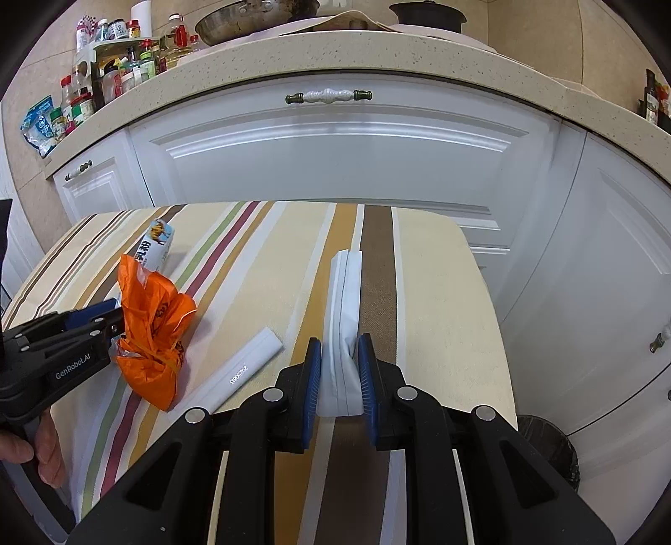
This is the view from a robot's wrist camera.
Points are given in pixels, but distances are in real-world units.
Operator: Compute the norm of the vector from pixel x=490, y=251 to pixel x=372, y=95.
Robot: Approx. 15.5 in
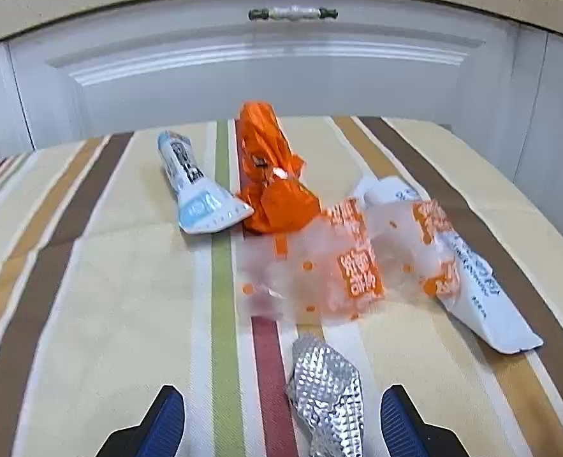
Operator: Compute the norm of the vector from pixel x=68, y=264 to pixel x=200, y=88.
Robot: Approx. 14.3 in
